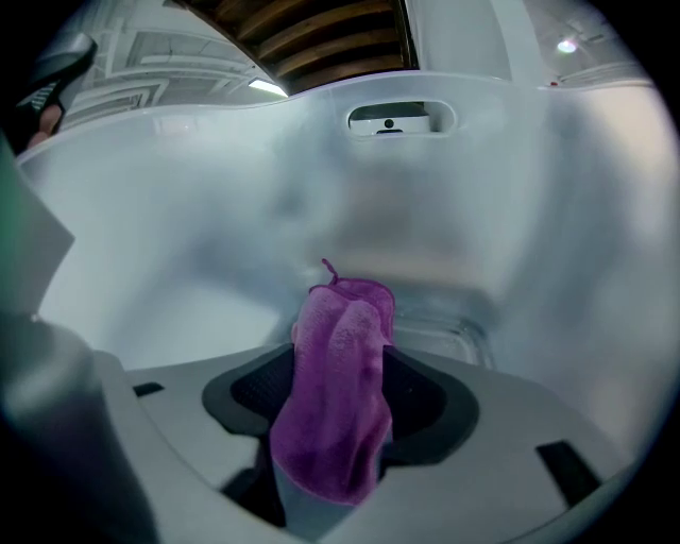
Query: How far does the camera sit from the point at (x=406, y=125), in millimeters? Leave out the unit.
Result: 682
